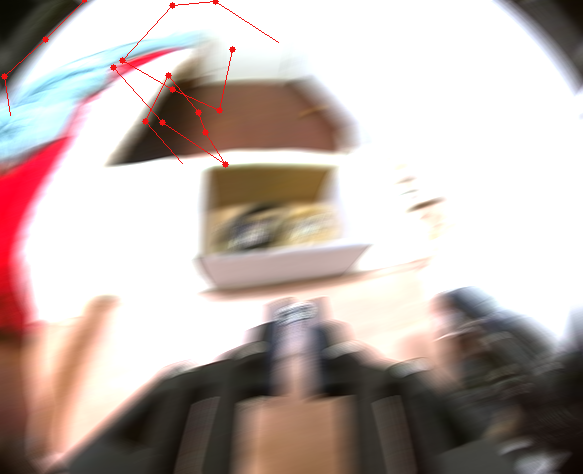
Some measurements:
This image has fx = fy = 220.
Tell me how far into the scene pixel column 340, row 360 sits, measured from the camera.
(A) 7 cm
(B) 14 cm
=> A
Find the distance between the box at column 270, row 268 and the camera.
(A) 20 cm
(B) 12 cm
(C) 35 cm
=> A
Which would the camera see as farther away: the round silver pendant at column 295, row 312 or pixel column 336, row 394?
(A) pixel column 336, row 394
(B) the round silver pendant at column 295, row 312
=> B
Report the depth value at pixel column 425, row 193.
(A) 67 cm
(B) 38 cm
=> A
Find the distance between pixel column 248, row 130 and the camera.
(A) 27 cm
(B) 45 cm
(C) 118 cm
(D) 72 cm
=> C
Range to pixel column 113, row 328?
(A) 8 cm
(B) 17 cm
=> B
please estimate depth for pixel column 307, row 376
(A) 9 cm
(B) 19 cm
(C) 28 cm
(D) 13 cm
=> B
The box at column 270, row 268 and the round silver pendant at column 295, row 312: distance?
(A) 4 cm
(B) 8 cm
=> B
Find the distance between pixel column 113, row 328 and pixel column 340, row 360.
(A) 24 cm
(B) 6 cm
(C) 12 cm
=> A
